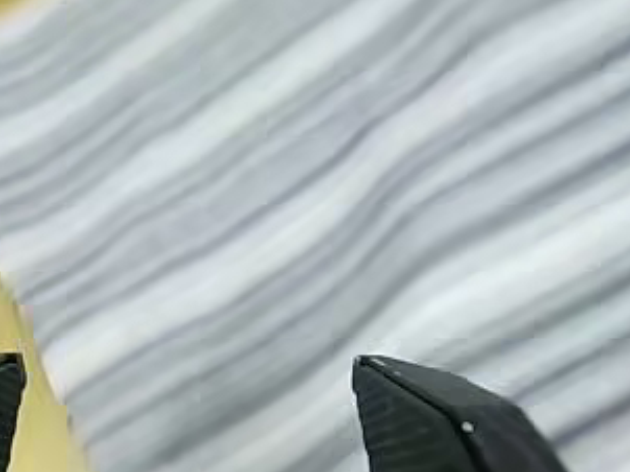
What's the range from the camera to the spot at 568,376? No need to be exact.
about 14 centimeters
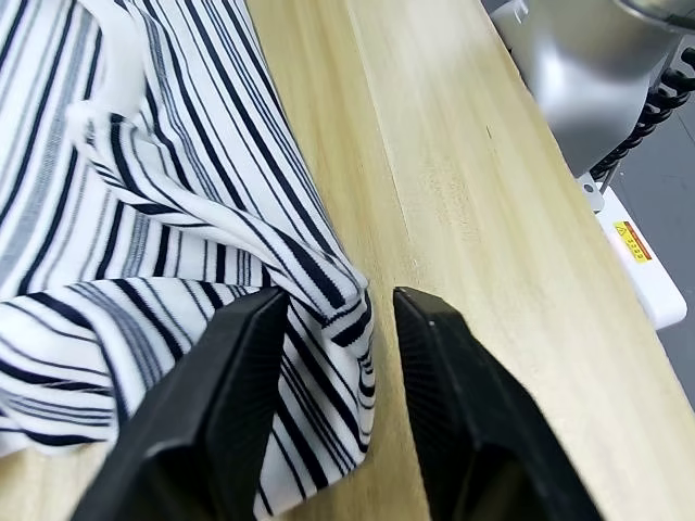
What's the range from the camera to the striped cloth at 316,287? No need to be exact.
about 11 centimeters
